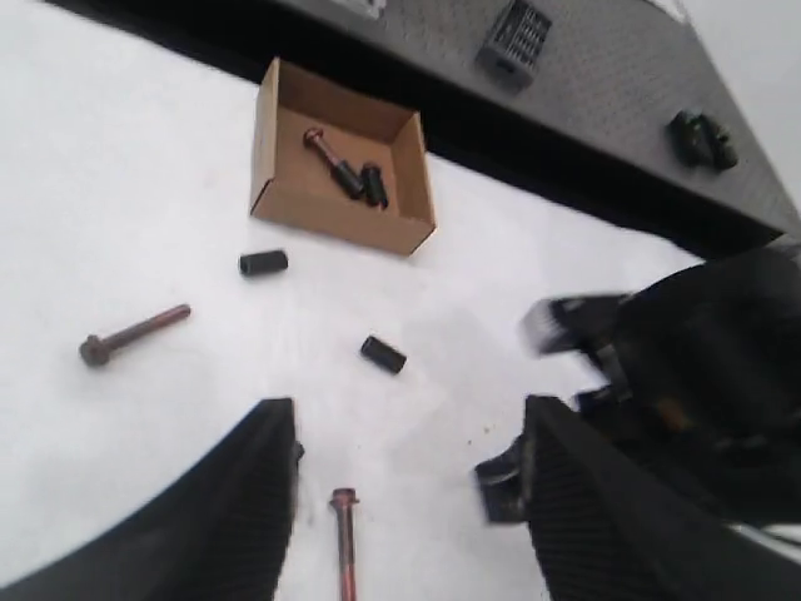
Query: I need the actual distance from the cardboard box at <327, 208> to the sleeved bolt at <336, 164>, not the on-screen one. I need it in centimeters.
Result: 8.2
